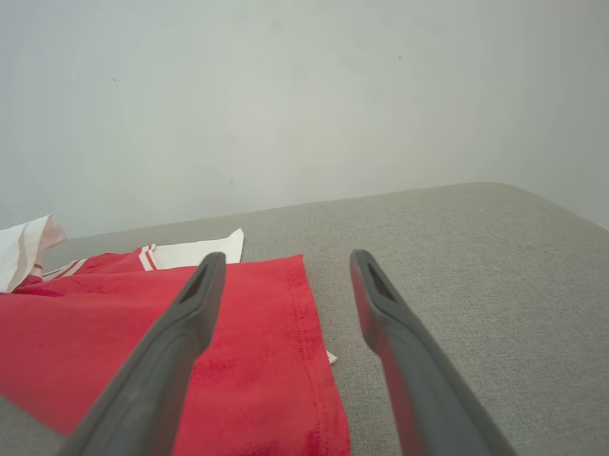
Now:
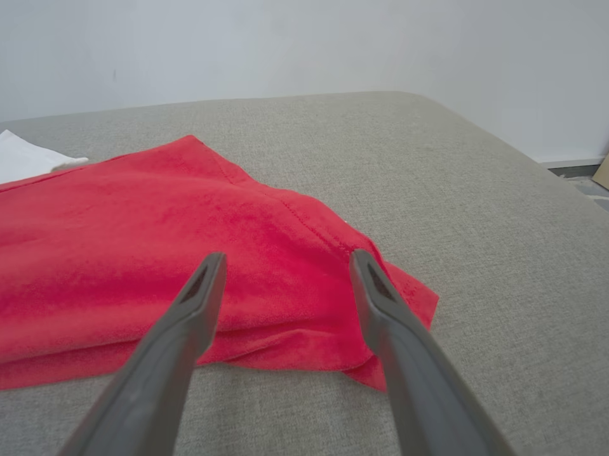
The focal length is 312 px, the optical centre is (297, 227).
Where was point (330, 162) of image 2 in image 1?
[437, 264]
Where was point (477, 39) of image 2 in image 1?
[561, 116]
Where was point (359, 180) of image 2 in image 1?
[468, 282]
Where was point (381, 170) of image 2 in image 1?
[487, 271]
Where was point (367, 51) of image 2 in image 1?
[449, 142]
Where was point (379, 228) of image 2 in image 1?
[495, 332]
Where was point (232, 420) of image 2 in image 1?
out of view
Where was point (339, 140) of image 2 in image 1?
[441, 241]
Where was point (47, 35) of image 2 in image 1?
[189, 160]
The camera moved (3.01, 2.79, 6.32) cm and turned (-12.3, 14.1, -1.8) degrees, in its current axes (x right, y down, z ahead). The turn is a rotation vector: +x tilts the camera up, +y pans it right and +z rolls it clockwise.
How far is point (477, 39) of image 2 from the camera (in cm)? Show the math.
In image 1: (561, 116)
Lens distortion: too large to triangulate
Depth ≈ 63.1 cm
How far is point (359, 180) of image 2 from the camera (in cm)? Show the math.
In image 1: (468, 282)
Lens distortion: small
With the camera's turn undone = (468, 282) rotated by (12.3, -14.1, 1.8) degrees = (376, 216)
Shift in y = 216 - 180 = 36 px
Pixels from centre = 216 - 227 = -11 px
Depth = (focal length × move down - pixels from centre × move ahead) / shift = (312 × 2.79 - (-11) × 6.32) / 36 = (870.48 - (-69.52)) / 36 = 940 / 36 = 26.1 cm
